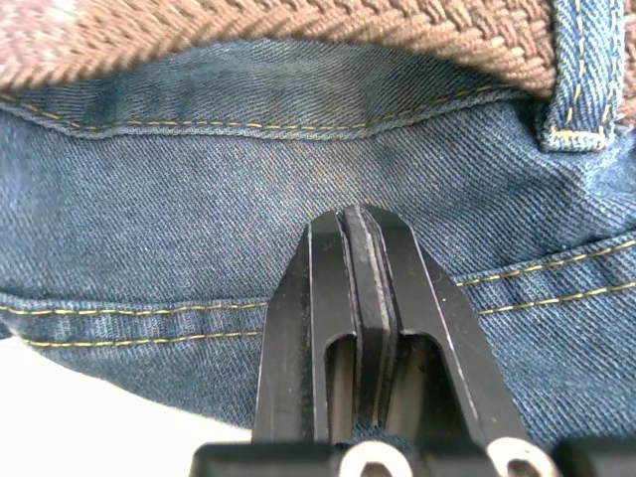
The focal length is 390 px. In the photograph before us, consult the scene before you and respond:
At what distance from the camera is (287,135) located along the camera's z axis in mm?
108

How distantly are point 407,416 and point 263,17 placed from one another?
0.071 metres

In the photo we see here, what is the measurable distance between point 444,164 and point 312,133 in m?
0.037

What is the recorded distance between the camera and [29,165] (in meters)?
0.098

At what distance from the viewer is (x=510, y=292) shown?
85 mm

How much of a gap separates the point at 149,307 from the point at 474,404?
2.93 inches

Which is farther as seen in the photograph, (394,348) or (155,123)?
(155,123)

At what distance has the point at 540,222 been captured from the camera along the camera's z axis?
0.275 ft

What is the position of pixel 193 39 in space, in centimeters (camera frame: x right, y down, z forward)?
(-2.2, -3.5, 6.9)

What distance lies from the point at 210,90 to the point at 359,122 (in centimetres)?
4.4

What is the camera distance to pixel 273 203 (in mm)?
103

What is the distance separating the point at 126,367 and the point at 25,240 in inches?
1.55

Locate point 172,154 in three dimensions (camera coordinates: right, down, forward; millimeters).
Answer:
(-40, -22, 106)

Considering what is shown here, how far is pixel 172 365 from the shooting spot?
0.298ft

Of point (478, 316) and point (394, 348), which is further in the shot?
point (478, 316)

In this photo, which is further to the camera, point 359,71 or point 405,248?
point 359,71

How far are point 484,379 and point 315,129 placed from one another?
0.254 feet

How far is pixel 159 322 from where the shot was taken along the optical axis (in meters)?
0.092

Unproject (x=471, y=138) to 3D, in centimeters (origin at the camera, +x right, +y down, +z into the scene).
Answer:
(3.5, -2.2, 8.7)

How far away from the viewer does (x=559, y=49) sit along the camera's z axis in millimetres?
73

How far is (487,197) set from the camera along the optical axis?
8.8cm
